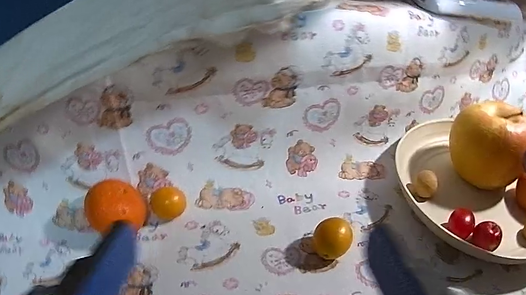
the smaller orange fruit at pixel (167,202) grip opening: 0.03 m
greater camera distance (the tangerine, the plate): the plate
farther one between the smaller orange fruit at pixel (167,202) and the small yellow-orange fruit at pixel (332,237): the smaller orange fruit
